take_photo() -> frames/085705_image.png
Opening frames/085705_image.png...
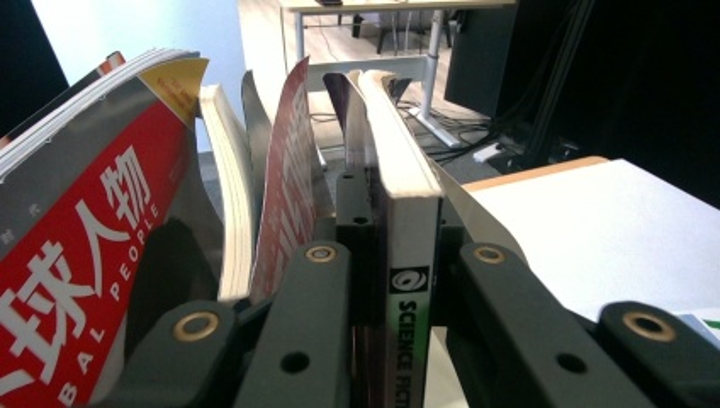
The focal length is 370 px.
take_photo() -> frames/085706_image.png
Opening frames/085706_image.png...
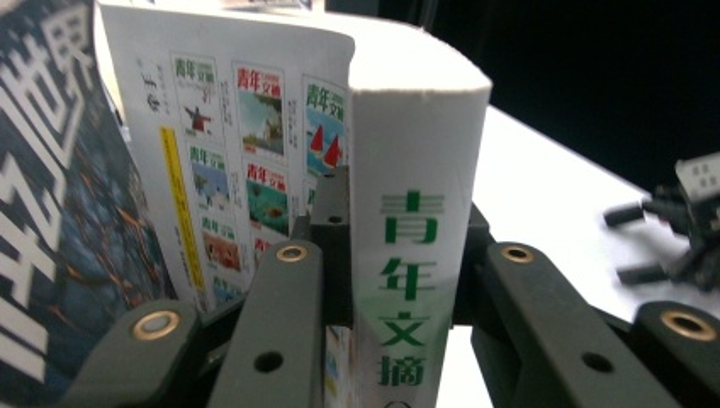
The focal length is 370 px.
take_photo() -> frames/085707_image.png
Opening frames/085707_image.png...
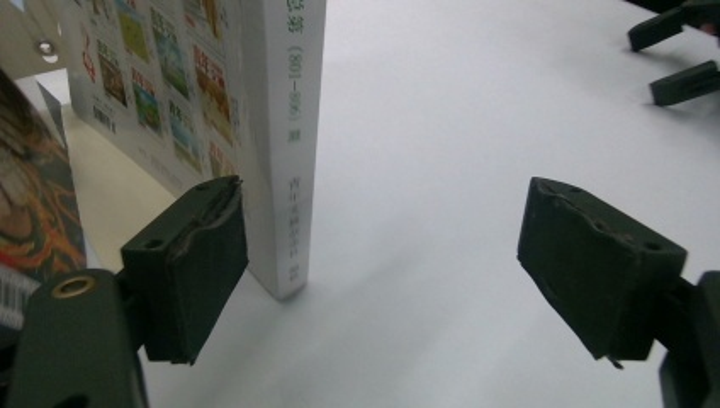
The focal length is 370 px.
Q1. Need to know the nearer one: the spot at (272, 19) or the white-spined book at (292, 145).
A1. The spot at (272, 19)

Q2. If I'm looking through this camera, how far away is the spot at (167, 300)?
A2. 0.071 m

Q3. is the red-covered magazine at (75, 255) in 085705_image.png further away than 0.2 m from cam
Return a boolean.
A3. False

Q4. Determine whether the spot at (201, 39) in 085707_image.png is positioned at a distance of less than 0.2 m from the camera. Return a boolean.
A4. True

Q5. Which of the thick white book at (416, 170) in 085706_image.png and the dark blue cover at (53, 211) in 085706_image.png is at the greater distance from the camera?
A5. The dark blue cover

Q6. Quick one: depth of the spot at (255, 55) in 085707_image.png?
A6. 0.098 m

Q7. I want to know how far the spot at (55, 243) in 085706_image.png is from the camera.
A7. 0.119 m

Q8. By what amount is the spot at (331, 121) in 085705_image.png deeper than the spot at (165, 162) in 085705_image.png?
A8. 2.084 m

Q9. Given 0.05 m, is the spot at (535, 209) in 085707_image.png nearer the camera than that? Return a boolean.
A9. False

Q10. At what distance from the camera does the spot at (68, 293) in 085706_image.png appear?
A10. 0.118 m

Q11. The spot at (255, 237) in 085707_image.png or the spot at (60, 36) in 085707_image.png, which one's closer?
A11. The spot at (255, 237) in 085707_image.png

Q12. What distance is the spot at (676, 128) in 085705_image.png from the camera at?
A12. 1.279 m

